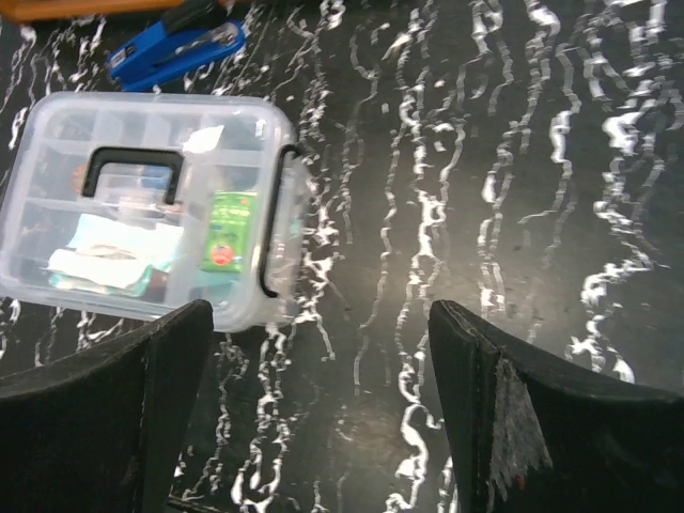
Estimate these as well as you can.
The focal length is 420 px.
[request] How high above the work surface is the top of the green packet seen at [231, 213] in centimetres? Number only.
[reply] 12.8
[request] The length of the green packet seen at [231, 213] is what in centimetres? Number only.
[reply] 5.5
